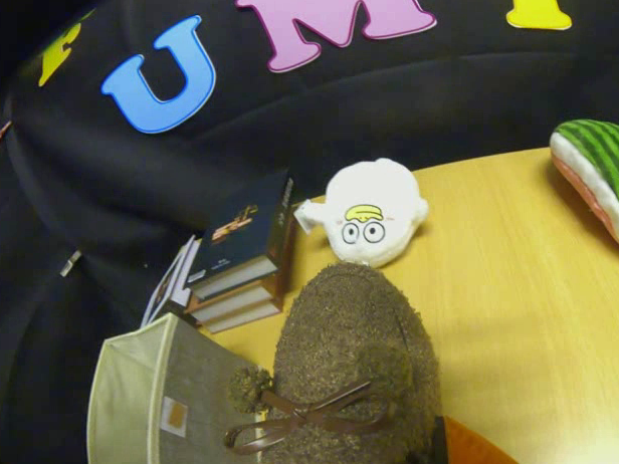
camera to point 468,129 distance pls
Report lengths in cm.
67.8 centimeters
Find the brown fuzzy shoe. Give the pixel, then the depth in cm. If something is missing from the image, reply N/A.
354,369, 12.0 centimeters
